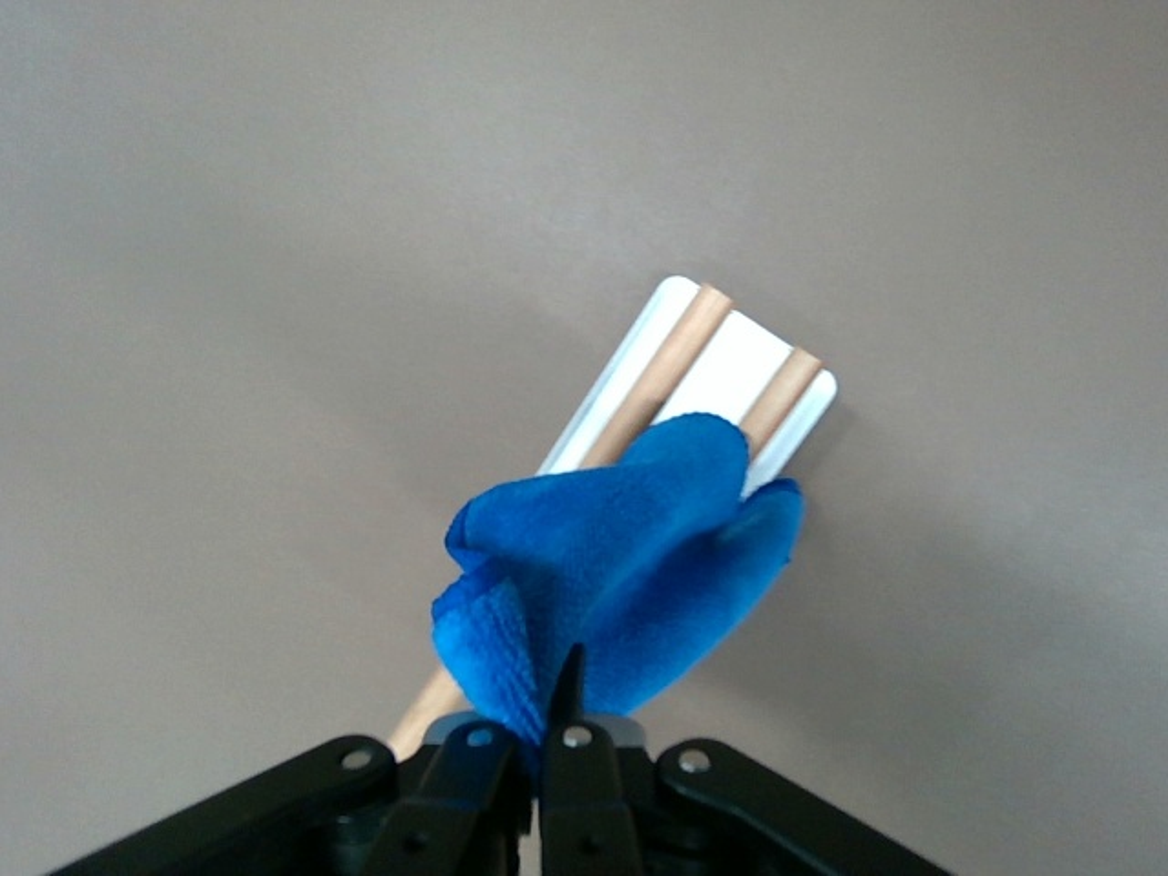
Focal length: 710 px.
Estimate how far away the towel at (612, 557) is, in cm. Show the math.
Real size ≈ 5.9 cm
Edge pixels: (580, 472), (663, 688)
Size in the image = √((663 − 580)² + (688 − 472)²) = 231 px
Depth = focal length × real size / size in the image = 710 × 5.9 / 231 = 18.1 cm
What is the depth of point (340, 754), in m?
0.111
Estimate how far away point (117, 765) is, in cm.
49.2
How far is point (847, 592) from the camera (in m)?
0.385
